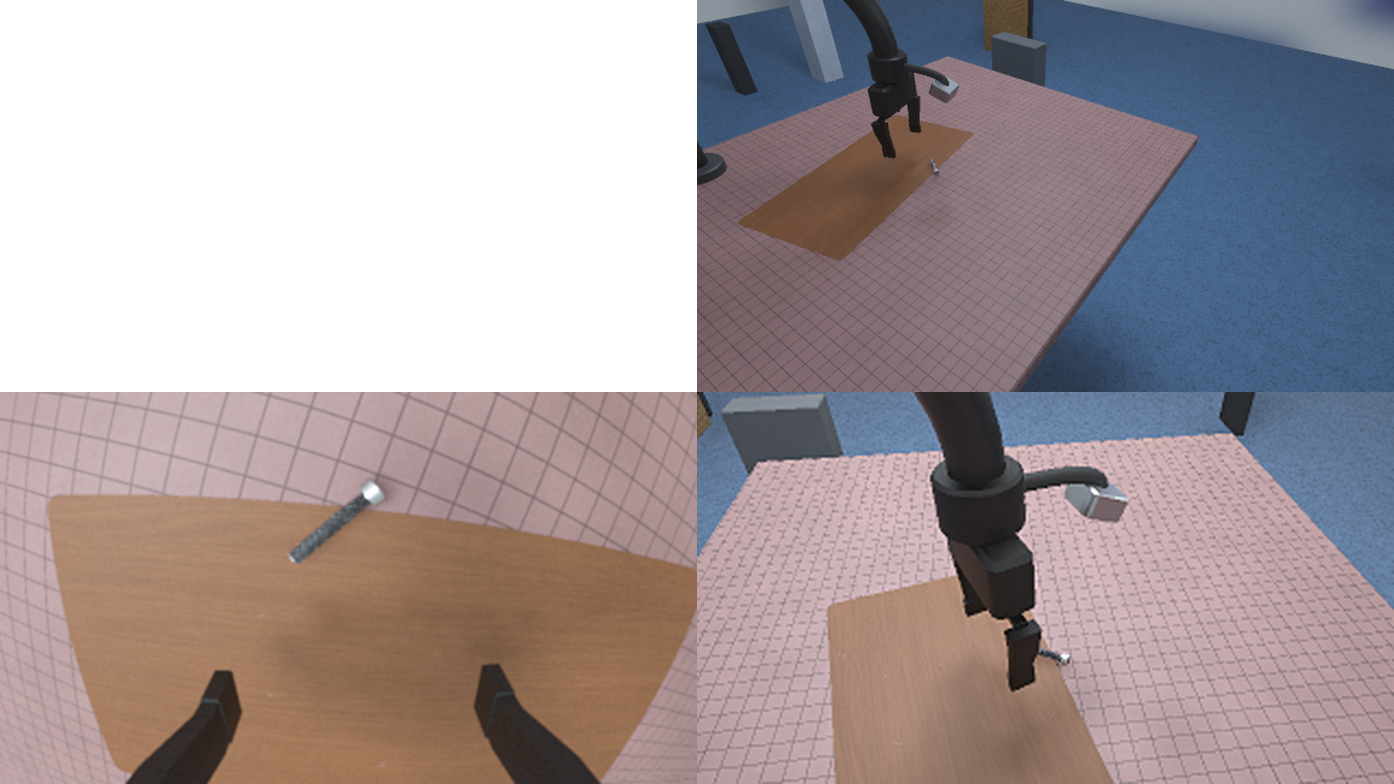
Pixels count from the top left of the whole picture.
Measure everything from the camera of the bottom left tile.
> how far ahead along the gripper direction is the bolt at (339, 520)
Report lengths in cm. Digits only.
4.7
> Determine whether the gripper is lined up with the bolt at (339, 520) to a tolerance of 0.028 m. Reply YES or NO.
NO
